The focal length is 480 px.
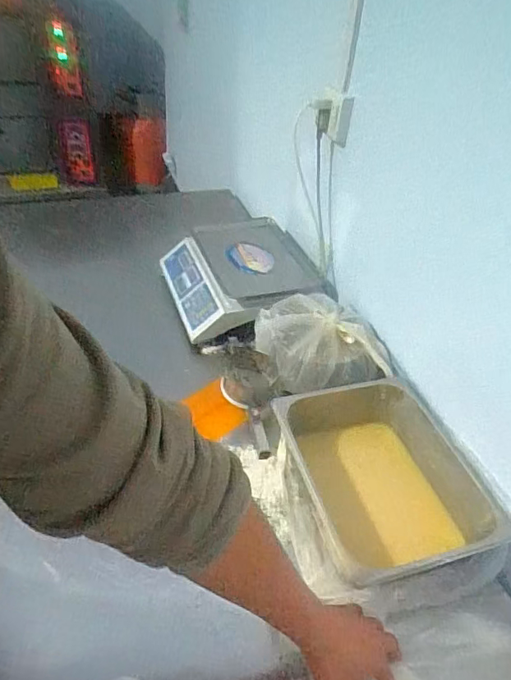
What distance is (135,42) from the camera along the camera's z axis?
4.734 feet

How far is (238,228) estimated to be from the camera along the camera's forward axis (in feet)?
4.356

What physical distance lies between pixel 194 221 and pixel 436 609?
108.7 cm

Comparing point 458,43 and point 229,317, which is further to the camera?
point 229,317

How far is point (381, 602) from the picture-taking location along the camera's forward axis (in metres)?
0.688

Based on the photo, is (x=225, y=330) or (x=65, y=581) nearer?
(x=65, y=581)

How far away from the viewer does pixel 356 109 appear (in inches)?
37.49

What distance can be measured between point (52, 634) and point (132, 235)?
1.014 m

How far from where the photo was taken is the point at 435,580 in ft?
2.373

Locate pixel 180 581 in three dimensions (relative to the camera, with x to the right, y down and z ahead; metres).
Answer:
(-0.114, 0.365, 0.739)

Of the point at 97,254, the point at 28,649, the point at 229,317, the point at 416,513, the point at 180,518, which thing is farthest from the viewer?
the point at 97,254

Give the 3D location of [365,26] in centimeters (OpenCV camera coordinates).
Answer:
(15.4, -44.0, 67.4)

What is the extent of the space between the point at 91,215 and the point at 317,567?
1159mm

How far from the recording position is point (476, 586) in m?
0.725

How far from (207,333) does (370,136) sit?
1.806 feet

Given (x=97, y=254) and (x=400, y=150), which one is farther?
(x=97, y=254)

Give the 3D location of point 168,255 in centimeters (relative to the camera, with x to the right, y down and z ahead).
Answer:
(-23.8, -23.1, 131.4)

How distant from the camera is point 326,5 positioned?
618 mm

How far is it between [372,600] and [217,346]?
0.610 metres

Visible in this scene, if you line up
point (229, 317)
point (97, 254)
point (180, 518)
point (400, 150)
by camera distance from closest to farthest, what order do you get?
point (180, 518) < point (400, 150) < point (229, 317) < point (97, 254)

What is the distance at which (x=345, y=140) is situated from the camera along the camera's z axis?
1.041m

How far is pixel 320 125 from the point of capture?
1.052 meters

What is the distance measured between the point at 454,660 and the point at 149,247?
1.177 metres
